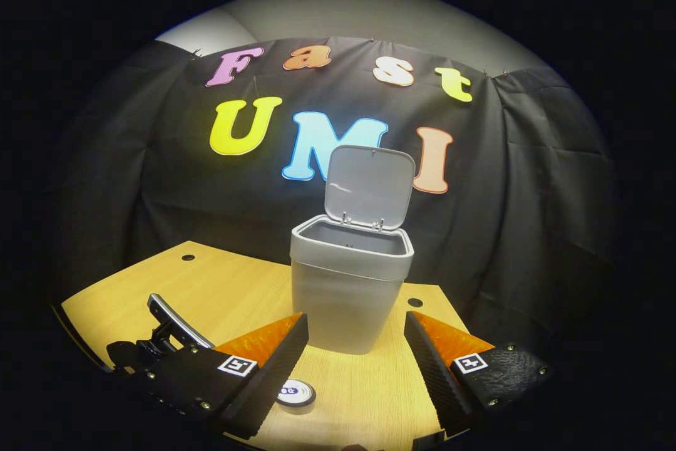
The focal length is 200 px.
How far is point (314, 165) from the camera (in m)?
0.66
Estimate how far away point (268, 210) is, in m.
0.68
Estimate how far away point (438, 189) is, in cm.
71.8
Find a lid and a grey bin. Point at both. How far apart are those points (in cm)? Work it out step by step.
Lid: pixel (372, 171), depth: about 42.3 cm
Grey bin: pixel (327, 257), depth: about 28.4 cm
Gap across the image: about 20.7 cm
Depth gap = 42.3 - 28.4 = 13.9 cm
Distance = sqrt(gap across the image^2 + depth gap^2) = sqrt(20.7^2 + 13.9^2) = 24.9 cm
